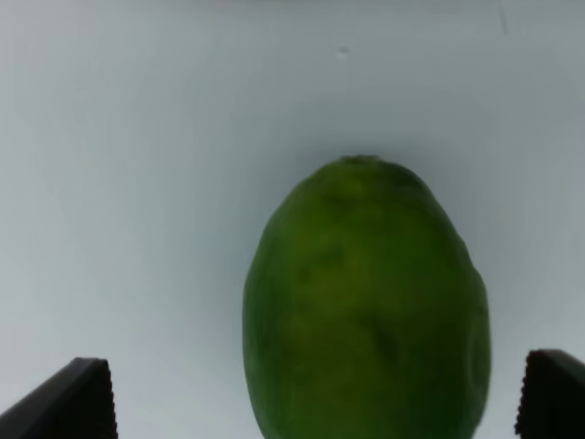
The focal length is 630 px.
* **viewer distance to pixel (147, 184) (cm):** 17.1
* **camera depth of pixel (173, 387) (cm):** 17.1
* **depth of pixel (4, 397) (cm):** 17.2
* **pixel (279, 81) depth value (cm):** 17.1
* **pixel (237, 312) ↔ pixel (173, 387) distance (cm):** 2.6
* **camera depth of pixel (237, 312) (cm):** 17.1
